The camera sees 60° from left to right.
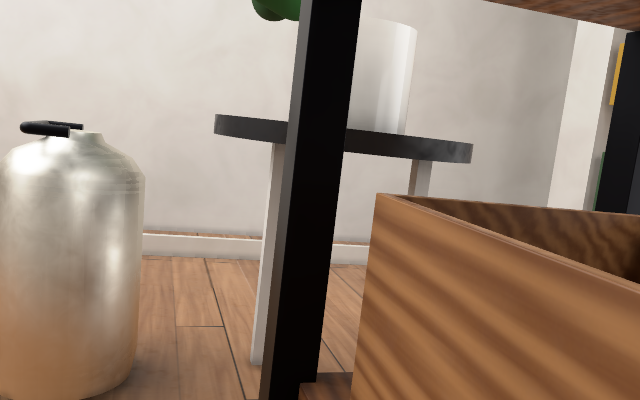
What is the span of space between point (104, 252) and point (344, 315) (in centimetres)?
95.8

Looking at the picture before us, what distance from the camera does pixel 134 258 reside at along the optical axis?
1217mm

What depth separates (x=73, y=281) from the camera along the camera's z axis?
3.623 feet

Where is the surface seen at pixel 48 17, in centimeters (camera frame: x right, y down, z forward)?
(-127.7, -85.8, 260.3)

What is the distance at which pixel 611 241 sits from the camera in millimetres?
818

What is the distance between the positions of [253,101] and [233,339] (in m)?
1.637

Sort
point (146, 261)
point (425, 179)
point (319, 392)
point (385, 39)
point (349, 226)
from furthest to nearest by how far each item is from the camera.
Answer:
point (349, 226) → point (146, 261) → point (425, 179) → point (385, 39) → point (319, 392)

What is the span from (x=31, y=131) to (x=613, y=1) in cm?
103.4

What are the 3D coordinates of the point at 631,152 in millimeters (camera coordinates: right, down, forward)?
(524, -80, 932)

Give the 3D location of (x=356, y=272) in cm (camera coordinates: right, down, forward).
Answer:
(16.4, 32.6, 249.0)

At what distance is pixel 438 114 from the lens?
3220 mm

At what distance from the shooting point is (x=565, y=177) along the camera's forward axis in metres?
2.773

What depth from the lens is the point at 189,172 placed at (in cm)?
288.6

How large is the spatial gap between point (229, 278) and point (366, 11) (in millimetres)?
1692

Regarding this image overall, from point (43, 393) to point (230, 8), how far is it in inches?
85.91

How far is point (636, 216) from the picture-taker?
82.4cm

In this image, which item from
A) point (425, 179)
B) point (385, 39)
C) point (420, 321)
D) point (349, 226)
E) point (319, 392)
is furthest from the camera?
point (349, 226)

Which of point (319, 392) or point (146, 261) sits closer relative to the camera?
point (319, 392)

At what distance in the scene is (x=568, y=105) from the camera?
9.157 ft

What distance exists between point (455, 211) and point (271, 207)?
692 millimetres

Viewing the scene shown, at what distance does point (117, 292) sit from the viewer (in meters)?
1.175

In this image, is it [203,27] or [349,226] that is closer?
[203,27]

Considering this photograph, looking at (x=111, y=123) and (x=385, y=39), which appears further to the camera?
(x=111, y=123)
